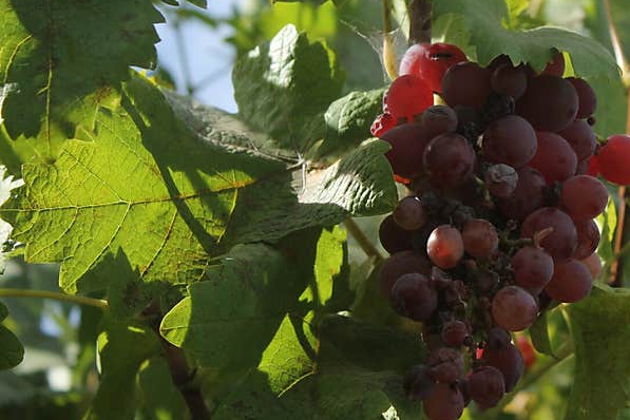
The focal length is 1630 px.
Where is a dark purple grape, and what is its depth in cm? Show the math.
Position in the image: (549, 103)
Endpoints: (519, 99), (576, 107)
Size in the image = sqrt((576 - 519)^2 + (107 - 99)^2) = 58 px
Actual size: about 1.9 cm
Distance = focal length * actual size / size in the image = 1630 * 1.9 / 58 = 53.4 cm
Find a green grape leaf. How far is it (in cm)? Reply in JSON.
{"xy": [494, 14], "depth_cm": 54.6}
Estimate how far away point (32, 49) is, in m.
0.509
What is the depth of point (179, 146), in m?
0.540
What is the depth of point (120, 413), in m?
0.633
